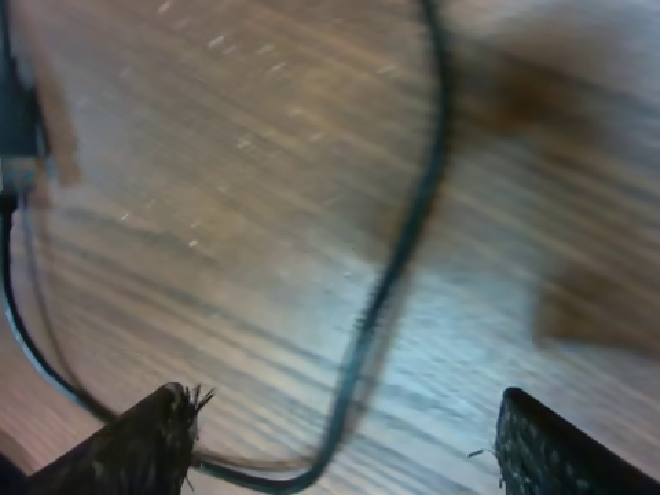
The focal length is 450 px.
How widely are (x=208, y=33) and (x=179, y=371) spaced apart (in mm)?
123

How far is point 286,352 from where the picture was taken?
0.494 feet

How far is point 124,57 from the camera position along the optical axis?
0.478ft

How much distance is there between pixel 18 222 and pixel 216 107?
0.12 metres

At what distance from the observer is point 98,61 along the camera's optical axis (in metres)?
0.15

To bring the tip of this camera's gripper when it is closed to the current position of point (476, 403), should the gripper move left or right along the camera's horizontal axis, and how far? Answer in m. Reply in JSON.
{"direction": "right", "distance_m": 0.037}

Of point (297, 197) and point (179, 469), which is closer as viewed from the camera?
point (179, 469)

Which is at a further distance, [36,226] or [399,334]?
[36,226]

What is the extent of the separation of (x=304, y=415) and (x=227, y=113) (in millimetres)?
103

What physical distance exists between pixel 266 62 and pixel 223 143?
0.03 metres

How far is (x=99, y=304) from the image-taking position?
18.9cm

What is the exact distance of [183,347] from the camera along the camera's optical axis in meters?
0.17

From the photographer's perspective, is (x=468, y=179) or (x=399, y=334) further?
(x=399, y=334)

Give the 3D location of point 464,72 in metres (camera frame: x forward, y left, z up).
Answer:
(0.102, -0.031, 0.041)

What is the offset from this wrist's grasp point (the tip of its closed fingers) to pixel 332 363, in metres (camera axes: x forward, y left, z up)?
(0.048, 0.004, -0.003)

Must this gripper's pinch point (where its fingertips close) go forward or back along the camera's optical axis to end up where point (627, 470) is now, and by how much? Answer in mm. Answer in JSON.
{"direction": "back", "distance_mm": 36}

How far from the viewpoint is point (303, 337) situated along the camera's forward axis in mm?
145

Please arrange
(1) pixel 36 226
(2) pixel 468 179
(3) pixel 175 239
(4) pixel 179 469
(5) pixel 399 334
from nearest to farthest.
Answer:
1. (4) pixel 179 469
2. (2) pixel 468 179
3. (5) pixel 399 334
4. (3) pixel 175 239
5. (1) pixel 36 226

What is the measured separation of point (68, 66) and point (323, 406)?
0.15 metres

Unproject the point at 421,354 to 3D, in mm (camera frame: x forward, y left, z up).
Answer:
(128, -26, -31)

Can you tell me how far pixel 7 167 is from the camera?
180 mm

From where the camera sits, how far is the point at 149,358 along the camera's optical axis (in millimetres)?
185

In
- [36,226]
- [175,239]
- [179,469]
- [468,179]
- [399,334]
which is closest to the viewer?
[179,469]

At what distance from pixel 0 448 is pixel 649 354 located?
335 millimetres

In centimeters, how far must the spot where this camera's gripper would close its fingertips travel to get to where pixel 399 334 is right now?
3.9

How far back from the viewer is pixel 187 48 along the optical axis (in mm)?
134

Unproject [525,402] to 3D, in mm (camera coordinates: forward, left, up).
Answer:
(83, -37, -29)
